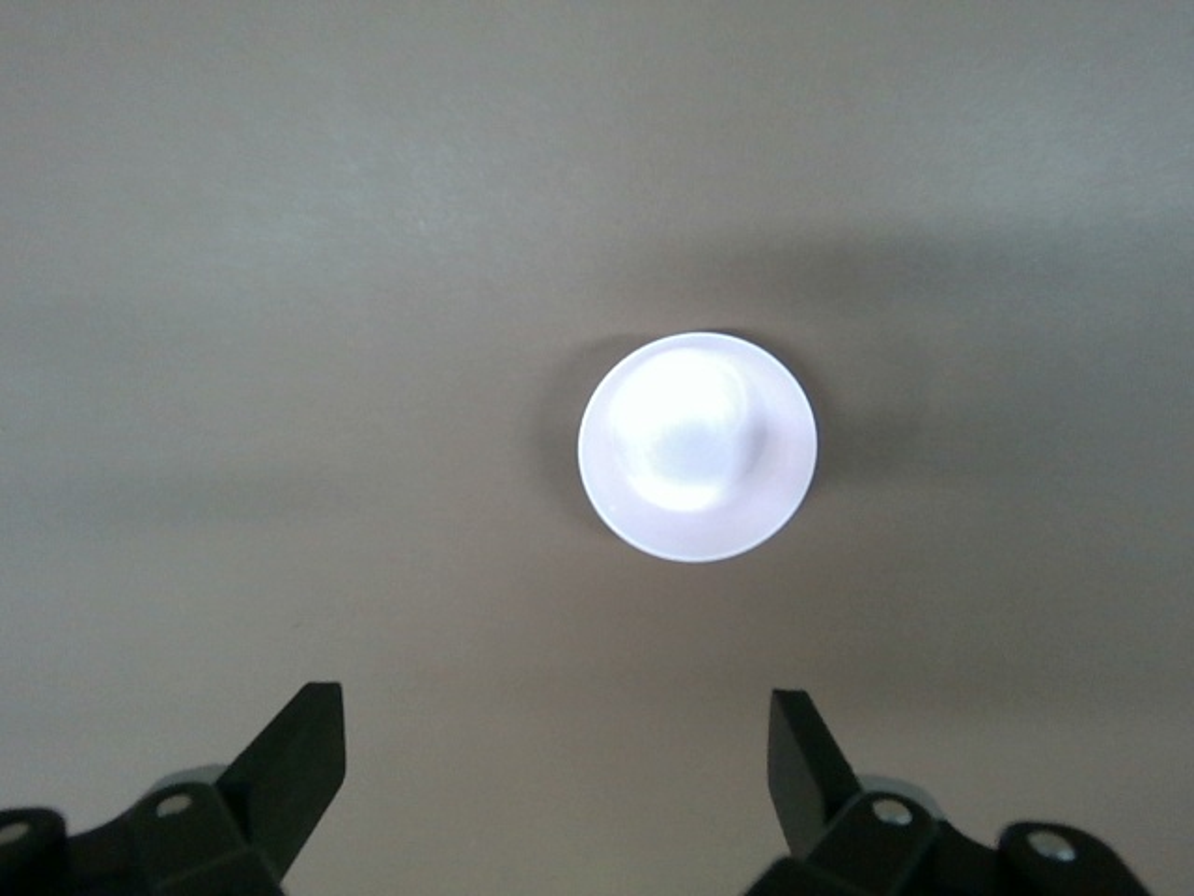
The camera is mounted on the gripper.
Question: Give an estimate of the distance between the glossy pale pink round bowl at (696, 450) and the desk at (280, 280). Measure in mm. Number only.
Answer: 241

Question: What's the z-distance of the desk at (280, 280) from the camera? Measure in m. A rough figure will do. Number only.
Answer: 0.38

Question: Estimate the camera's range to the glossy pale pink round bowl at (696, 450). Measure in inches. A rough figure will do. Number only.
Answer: 16

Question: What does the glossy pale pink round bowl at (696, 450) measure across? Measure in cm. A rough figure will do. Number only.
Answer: 12

